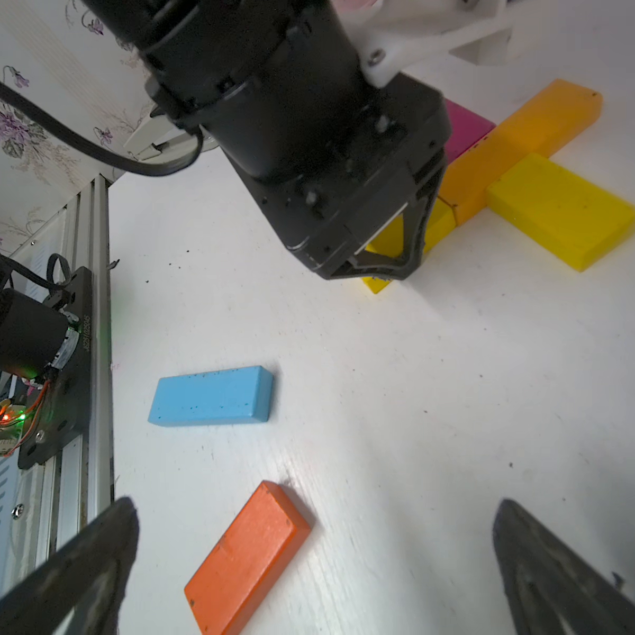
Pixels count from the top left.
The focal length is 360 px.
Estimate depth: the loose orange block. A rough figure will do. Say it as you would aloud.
Sixteen centimetres.

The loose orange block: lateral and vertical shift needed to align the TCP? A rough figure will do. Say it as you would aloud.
Left three centimetres, down eight centimetres.

